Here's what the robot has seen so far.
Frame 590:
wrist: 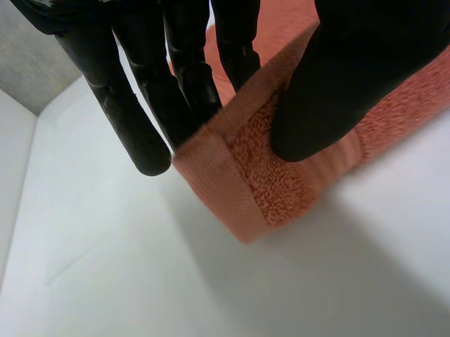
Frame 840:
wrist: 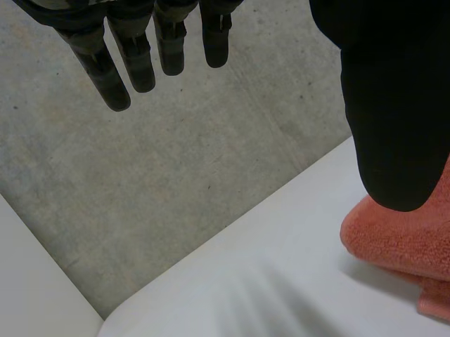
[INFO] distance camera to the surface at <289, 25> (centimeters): 65.2
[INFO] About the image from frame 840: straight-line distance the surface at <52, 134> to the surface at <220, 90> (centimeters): 37.4
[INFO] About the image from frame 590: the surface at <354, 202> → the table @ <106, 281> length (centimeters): 19.1
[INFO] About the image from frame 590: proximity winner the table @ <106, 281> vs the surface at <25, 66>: table @ <106, 281>
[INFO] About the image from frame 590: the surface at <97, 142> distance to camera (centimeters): 36.2
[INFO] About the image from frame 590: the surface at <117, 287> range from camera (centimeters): 20.8
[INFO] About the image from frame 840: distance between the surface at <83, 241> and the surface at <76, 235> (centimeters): 2.1
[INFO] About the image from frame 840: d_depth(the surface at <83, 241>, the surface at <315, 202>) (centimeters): 11.7
